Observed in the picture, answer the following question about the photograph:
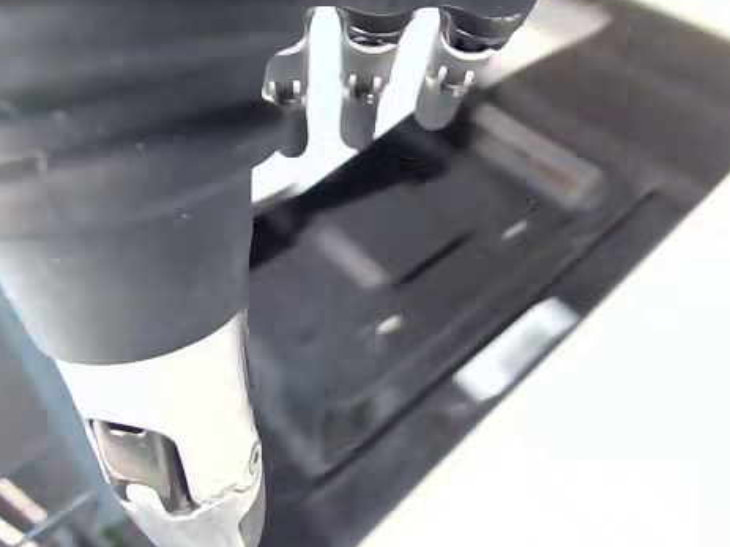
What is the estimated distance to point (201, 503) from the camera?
0.081m

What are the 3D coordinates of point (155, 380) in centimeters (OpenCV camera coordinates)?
(-3.0, 1.5, 6.6)

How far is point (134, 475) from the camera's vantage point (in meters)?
0.074

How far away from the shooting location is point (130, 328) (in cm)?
6.0

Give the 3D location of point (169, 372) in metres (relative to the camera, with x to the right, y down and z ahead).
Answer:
(-0.028, 0.014, 0.066)

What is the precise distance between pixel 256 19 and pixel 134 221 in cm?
2.6

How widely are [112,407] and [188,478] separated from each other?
0.019 meters

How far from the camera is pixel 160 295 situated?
0.059 metres

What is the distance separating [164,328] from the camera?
6.2 cm

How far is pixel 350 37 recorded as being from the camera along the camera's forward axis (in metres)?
0.138

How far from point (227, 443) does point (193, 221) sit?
0.042 m

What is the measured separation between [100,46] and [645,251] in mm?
249

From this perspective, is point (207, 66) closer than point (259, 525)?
Yes

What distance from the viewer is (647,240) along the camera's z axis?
0.787 feet

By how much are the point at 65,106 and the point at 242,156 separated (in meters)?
0.020

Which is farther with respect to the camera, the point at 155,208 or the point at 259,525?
the point at 259,525

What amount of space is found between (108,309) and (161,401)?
0.059 feet

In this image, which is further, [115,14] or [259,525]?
[259,525]

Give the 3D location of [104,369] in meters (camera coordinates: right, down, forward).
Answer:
(-0.036, 0.013, 0.063)

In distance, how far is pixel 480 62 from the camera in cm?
13.3

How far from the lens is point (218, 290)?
6.6 centimetres
